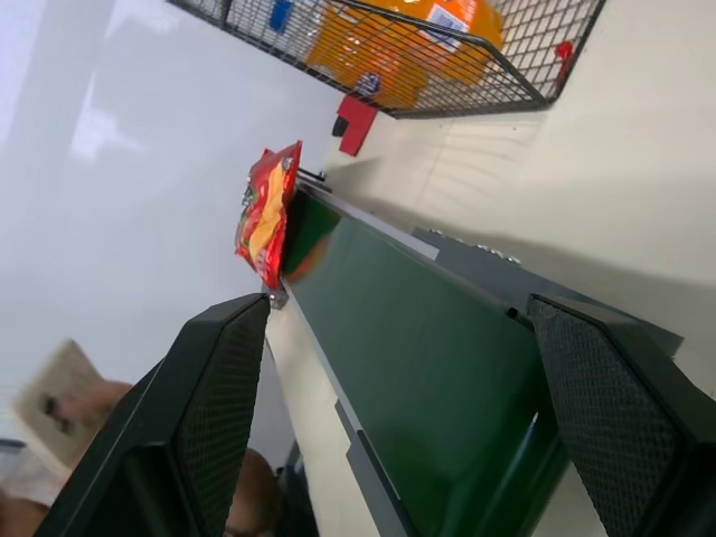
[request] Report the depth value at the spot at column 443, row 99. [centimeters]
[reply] 39.0 cm
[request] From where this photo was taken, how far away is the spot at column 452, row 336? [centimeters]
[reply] 14.2 cm
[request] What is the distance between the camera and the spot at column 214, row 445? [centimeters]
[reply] 6.9 cm
